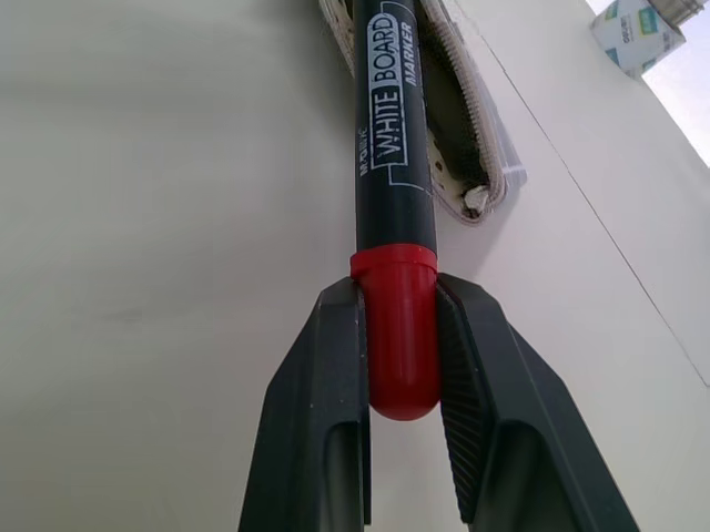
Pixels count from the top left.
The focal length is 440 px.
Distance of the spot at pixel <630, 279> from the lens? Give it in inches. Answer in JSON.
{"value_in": 11.6}
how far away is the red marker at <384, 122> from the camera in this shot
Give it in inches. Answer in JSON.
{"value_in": 4.1}
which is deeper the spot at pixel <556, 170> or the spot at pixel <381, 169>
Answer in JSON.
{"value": "spot at pixel <556, 170>"}
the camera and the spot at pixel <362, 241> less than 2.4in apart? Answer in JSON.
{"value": false}
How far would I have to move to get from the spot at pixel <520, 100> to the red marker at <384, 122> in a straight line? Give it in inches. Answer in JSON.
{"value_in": 11.1}
